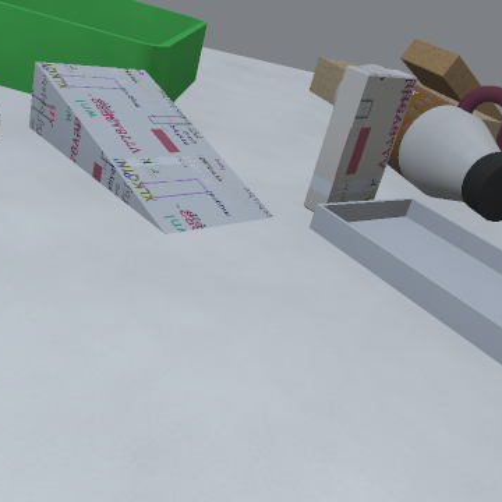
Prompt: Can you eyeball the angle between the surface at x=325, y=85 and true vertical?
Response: 0°

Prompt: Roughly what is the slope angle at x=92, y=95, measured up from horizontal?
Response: 16°

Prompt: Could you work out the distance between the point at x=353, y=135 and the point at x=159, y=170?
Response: 0.078 m

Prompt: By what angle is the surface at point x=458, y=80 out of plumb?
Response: 1°

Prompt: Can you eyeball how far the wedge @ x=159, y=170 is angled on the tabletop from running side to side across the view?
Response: 47°

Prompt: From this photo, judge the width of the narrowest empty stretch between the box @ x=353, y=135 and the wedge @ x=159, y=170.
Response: 0.023 m

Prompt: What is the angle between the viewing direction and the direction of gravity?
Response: 64°

